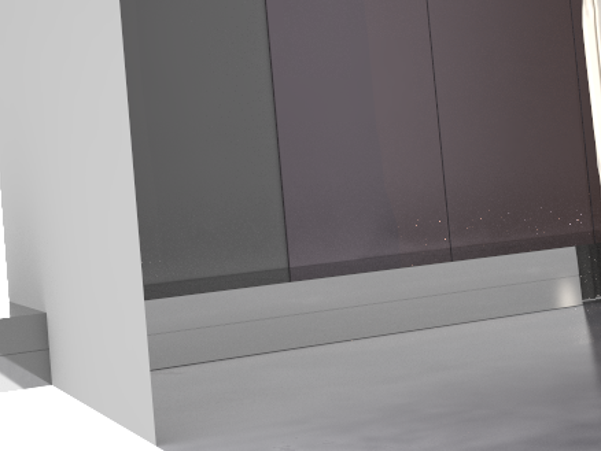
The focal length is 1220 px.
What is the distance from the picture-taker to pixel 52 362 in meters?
5.11

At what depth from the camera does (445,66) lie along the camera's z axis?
700 cm

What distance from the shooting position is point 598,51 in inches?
238

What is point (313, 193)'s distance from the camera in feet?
21.9

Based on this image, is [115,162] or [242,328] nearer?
[115,162]

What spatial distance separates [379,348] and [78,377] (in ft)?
4.33

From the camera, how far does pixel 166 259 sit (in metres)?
6.40

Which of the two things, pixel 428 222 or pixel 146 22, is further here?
pixel 428 222

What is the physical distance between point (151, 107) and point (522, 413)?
3367 mm

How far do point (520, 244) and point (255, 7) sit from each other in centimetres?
195

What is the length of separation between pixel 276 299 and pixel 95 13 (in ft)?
6.54

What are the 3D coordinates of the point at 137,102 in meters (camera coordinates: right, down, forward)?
(-0.84, -0.64, 6.35)

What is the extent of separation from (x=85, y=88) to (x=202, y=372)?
1.48 m

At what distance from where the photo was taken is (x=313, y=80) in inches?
263

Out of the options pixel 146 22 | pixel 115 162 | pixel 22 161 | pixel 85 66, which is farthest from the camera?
pixel 146 22

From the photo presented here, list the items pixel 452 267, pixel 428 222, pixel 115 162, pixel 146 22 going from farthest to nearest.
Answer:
pixel 428 222, pixel 146 22, pixel 452 267, pixel 115 162

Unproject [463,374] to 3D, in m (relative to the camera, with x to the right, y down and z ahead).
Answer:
(0.58, 0.53, 4.35)

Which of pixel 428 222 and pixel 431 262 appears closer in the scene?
pixel 431 262

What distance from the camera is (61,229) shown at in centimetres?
472

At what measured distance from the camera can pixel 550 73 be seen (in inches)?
286

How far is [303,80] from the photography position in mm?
6671

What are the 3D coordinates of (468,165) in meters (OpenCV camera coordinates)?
(0.98, -0.35, 7.05)

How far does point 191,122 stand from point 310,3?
962mm
